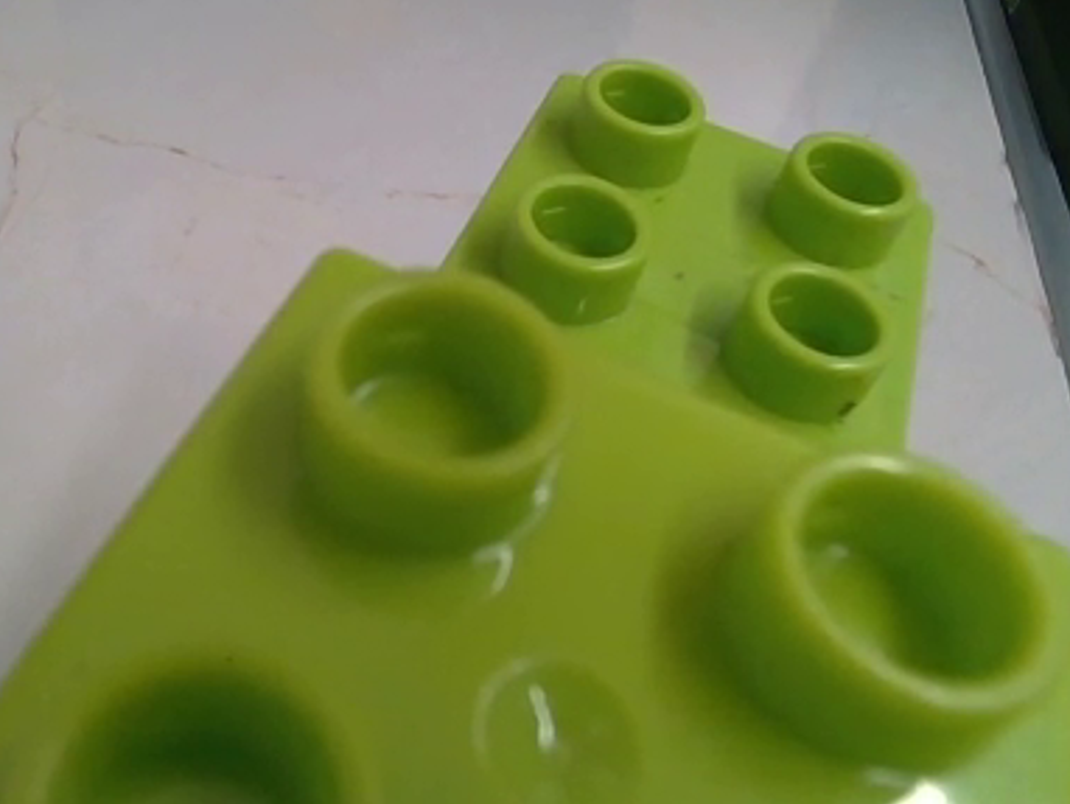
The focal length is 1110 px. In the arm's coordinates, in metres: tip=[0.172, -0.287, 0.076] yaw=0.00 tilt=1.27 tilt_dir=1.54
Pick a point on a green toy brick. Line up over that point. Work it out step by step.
Green toy brick: at (480, 640)
Where the gripper would land: (398, 685)
Gap right in the image ≈ 0.001 m
Gap up in the image ≈ -0.015 m (measured parallel to the ground, though from here the point appears above the landing spot)
Image right, in the arm's axes = (cos(yaw), sin(yaw)) = (cos(0.00), sin(0.00)) = (1.000, 0.000)
Image up, in the arm's axes = (-sin(yaw), cos(yaw)) = (0.000, 1.000)
Move = gap right × image right + gap up × image up = 0.001 × (1.000, 0.000) + (-0.015) × (0.000, 1.000) = (0.001, -0.015) m
New position = tip + move = (0.172, -0.287) + (0.001, -0.015) = (0.173, -0.302) m
Length of the move = √(0.001² + (-0.015)²) = 0.015 m
Lined up to begin with (within 0.02 m)? 0.015 < 0.02, so yes
